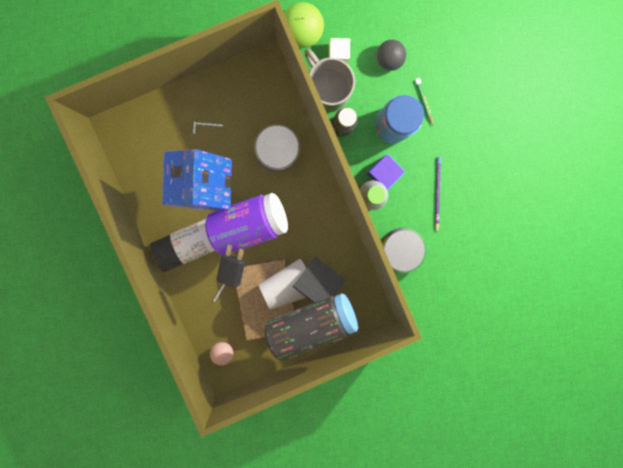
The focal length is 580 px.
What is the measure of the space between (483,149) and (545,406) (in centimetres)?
52.9

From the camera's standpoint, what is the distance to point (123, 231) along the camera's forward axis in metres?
0.990

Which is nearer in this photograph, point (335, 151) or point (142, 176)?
point (335, 151)

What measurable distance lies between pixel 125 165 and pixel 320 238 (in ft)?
1.285

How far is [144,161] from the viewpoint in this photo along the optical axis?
1095 mm

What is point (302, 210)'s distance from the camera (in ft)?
3.649

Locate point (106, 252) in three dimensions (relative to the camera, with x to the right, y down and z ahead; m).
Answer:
(-0.389, 0.035, 1.100)

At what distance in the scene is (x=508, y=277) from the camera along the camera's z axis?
113.9 centimetres

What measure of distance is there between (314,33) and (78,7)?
17.45 inches

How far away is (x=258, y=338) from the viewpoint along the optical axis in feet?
3.572

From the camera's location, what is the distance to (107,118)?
1089mm

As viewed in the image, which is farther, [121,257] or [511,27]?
[511,27]

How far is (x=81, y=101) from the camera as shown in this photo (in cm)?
98.1

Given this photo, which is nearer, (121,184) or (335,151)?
(335,151)

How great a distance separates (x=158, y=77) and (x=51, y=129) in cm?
23.7

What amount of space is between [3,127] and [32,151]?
69mm

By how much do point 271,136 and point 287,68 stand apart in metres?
0.139

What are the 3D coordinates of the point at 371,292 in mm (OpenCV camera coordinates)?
(117, 114, 1124)

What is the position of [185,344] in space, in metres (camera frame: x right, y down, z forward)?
(-0.232, 0.203, 1.068)

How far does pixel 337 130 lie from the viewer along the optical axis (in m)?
1.056

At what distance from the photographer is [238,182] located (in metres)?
1.105
